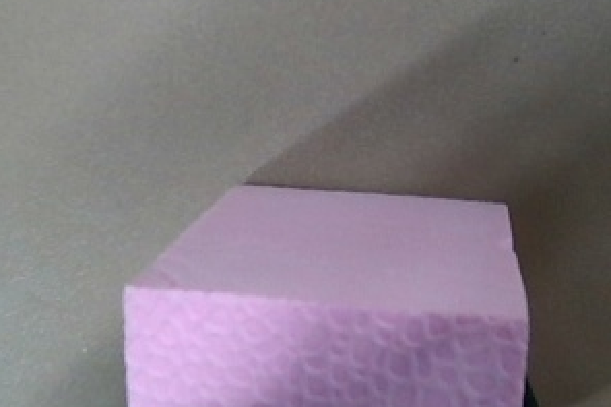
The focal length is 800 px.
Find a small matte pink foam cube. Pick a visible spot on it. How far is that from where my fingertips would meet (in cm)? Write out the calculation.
Where the fingertips would meet: at (340, 395), depth ≈ 16.4 cm
Small matte pink foam cube: at (327, 343), depth ≈ 11.9 cm
Forward = object depth − fingertip depth = 11.9 − 16.4 = -4.5 cm
Right of the fingertips ≈ 0.1 cm
Down from the fingertips ≈ -2.4 cm
Total distance = √(forward² + right² + down²) = √((-4.5)² + 0.1² + (-2.4)²) = 5.1 cm
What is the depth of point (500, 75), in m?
0.17
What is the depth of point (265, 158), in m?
0.18
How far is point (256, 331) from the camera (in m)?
0.12
